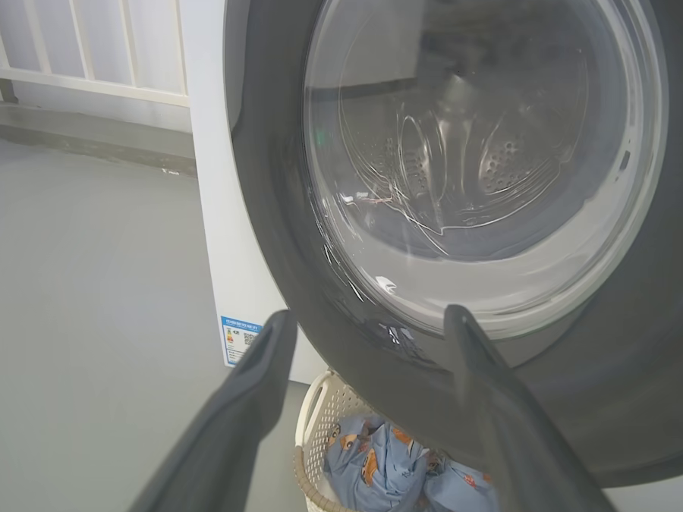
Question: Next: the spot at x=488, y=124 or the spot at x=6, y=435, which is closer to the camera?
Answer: spot at x=488, y=124

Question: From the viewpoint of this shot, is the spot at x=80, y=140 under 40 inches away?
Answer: no

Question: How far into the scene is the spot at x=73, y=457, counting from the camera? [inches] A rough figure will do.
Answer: 21

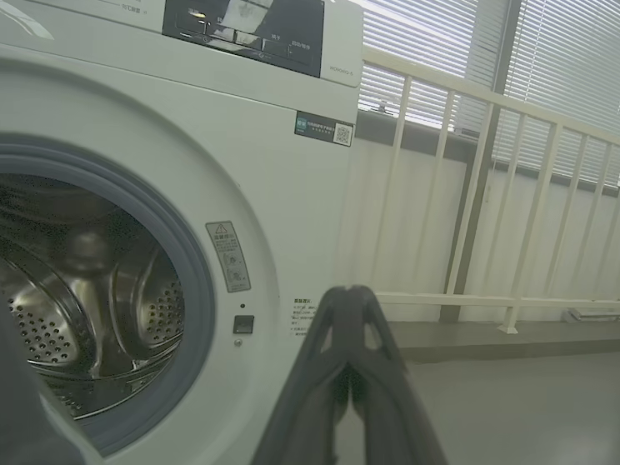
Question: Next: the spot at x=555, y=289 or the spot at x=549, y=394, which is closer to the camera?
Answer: spot at x=549, y=394

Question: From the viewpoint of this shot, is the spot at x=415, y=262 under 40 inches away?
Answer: no

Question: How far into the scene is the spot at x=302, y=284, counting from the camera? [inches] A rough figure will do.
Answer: 19

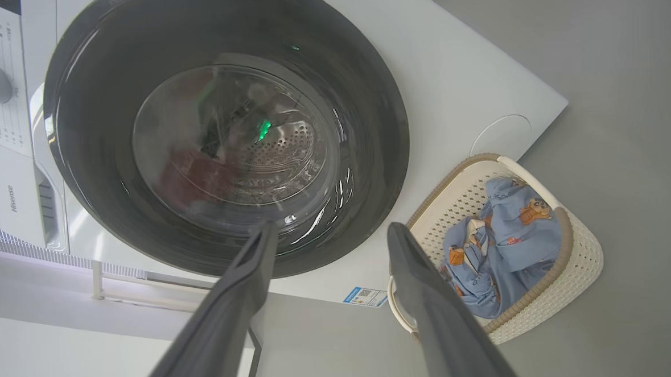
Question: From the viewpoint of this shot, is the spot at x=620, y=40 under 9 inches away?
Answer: no

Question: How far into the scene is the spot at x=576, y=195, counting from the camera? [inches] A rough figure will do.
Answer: 17

